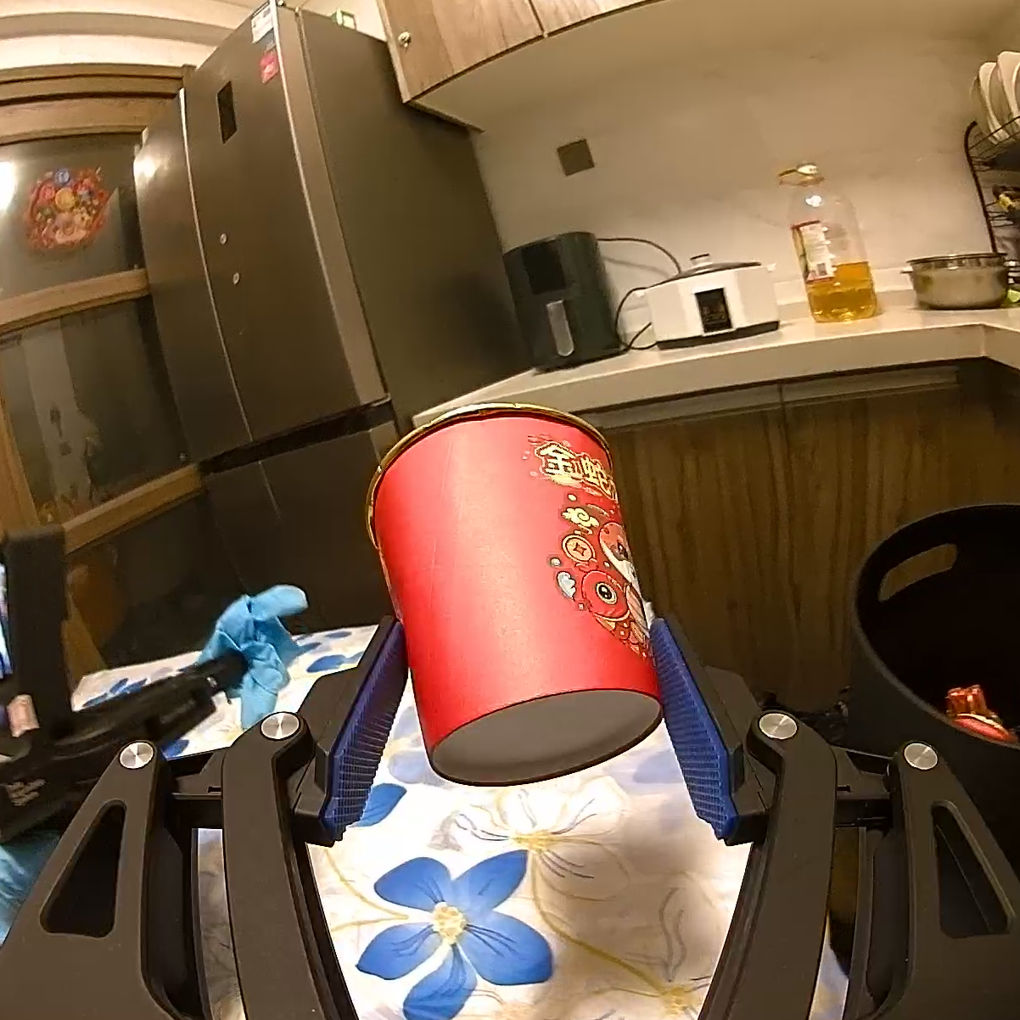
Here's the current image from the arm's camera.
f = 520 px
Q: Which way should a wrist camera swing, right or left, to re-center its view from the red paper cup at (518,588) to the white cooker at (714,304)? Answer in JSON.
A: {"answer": "right"}
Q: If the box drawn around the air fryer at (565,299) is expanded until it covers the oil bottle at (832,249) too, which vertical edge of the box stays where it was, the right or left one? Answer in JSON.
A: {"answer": "left"}
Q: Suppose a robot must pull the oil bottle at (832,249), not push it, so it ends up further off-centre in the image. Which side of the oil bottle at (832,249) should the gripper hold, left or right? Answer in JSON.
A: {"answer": "right"}
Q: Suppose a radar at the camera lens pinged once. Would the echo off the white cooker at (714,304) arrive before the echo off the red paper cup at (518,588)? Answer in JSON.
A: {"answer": "no"}
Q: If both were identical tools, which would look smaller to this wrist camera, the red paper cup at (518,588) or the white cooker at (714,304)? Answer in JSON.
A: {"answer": "the white cooker"}
